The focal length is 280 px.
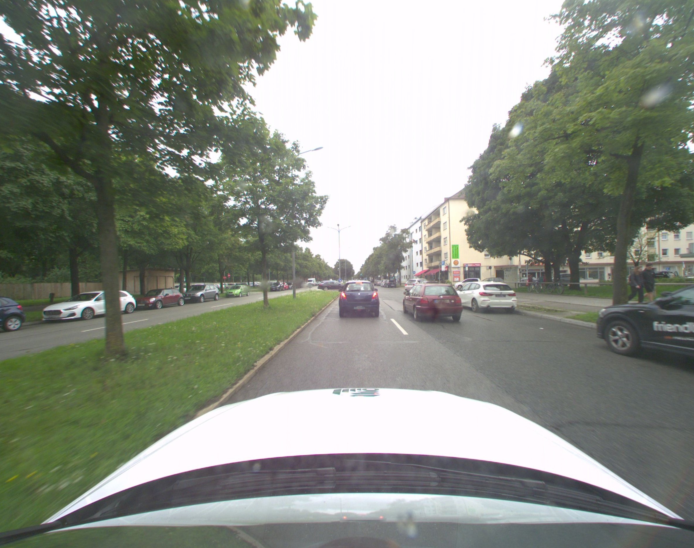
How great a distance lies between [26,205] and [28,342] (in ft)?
22.7

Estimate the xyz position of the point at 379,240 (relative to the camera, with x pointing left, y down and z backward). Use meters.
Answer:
(-6.27, -6.37, -54.28)

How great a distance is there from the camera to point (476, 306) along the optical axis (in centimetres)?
1307

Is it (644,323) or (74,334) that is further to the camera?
(74,334)

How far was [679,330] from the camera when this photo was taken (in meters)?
4.58

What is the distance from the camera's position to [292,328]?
790cm

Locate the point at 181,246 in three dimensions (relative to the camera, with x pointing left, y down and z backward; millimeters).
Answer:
(13145, -2117, -22944)

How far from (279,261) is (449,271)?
3078 cm

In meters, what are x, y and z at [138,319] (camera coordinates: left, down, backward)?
(9.91, 2.14, -13.64)

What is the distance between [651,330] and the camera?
16.4 feet

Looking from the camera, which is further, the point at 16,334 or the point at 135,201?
the point at 16,334

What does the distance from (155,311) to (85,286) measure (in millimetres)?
29573

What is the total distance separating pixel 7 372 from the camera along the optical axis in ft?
14.0

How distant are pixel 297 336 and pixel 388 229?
51.8 m

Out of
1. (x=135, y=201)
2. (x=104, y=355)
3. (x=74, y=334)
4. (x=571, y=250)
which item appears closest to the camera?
(x=104, y=355)

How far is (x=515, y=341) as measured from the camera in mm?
6800

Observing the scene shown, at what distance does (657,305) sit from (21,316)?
2020 centimetres

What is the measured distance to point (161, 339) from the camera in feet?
22.2

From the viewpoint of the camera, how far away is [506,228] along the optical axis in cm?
1905

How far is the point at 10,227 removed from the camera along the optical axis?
49.1 ft

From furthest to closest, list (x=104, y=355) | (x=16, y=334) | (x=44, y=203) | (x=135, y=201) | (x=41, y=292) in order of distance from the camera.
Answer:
(x=41, y=292)
(x=44, y=203)
(x=16, y=334)
(x=135, y=201)
(x=104, y=355)

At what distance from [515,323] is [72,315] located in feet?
65.5

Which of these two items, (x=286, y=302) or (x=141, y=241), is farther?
(x=141, y=241)
